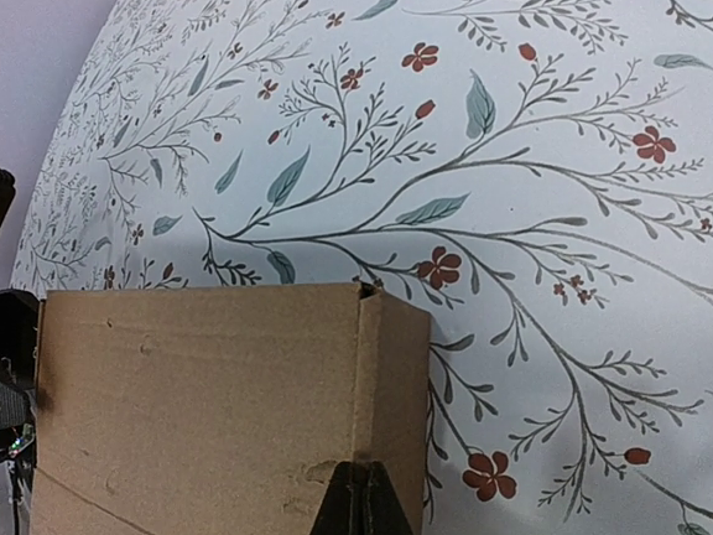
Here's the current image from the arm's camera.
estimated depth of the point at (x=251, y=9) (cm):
25
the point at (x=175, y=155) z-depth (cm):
26
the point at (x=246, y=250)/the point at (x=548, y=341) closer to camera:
point at (x=548, y=341)
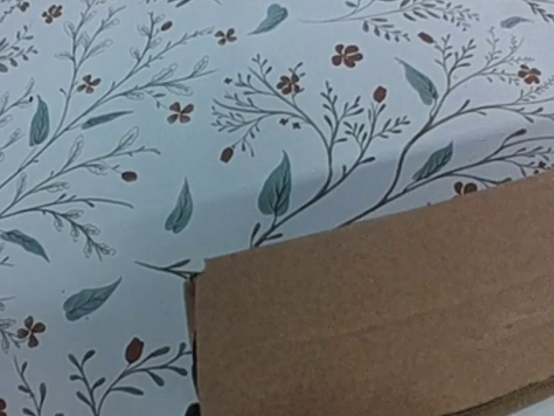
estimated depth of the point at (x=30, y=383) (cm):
19
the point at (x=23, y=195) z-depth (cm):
22
